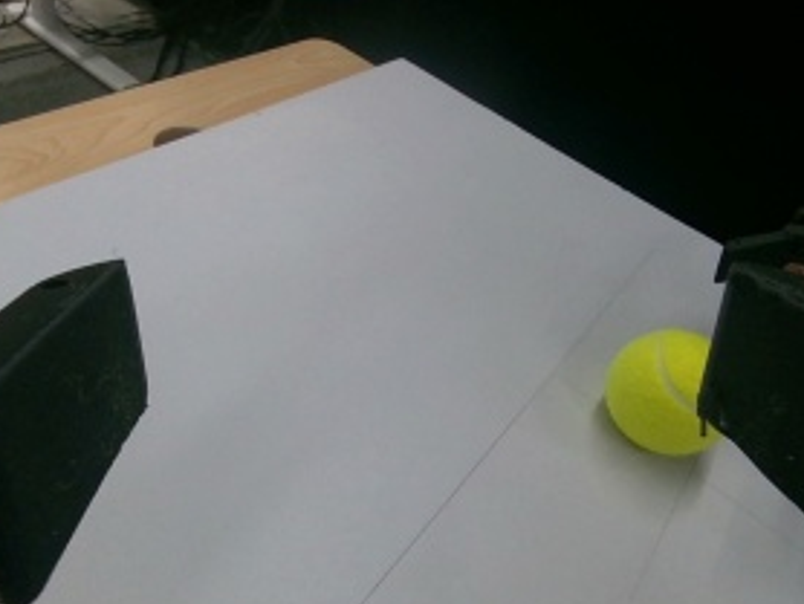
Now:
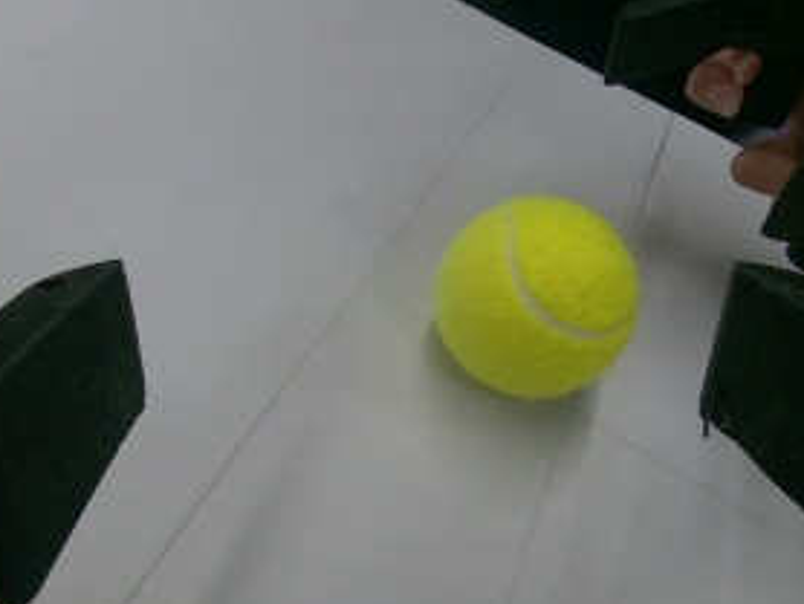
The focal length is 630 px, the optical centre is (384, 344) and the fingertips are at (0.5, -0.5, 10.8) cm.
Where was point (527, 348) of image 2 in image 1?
[667, 416]
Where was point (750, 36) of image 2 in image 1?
out of view
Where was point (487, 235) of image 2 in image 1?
[644, 349]
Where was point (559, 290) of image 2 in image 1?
[690, 385]
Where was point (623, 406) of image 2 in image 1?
[726, 475]
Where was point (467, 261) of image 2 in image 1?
[630, 363]
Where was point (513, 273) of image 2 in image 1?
[661, 372]
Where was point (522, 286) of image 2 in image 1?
[666, 380]
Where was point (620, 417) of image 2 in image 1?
[723, 480]
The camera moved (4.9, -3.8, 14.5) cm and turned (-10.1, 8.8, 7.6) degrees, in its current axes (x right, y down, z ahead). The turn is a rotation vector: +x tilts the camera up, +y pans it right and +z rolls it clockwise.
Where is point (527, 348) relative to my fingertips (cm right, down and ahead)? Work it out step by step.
Same point in image 1: (667, 416)
Lens distortion: small
Without the rotation = (667, 416) rotated by (10.1, -8.8, -7.6) degrees = (557, 274)
Disparity in y = 274 − 348 = -74 px
Pixels from centre = 274 − 344 = -70 px
Depth = (focal length × move down − pixels from centre × move ahead) ÷ disparity = (630 × (-3.8) − (-70) × 14.5) ÷ (-74) = (-2394 − (-1015)) ÷ (-74) = -1379 ÷ (-74) = 18.6 cm
Right of the camera = (x − centre x) × depth ÷ focal length = (527 − 384) × 18.6 ÷ 630 = 4.2 cm
Down from the camera = (y − centre y) × depth ÷ focal length = (348 − 344) × 18.6 ÷ 630 = 0.1 cm
From the fingertips = (right, down, depth) − fingertips = (4.2, 0.1, 18.6) − (0.5, -0.5, 10.8) = (3.7, 0.6, 7.8) cm
Would the fingertips close on that exact spot? no
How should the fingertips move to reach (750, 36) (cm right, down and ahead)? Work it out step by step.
Same point in image 1: out of view, so can't triangulate
Estimated depth ≈ 20.8 cm
Right of the camera ≈ 12.2 cm
Down from the camera ≈ -10.3 cm
From the fingertips = (right, down, depth) − fingertips = (12.2, -10.3, 20.8) − (0.5, -0.5, 10.8) = (11.7, -9.8, 10.0) cm
Would the fingertips close on that exact spot? no
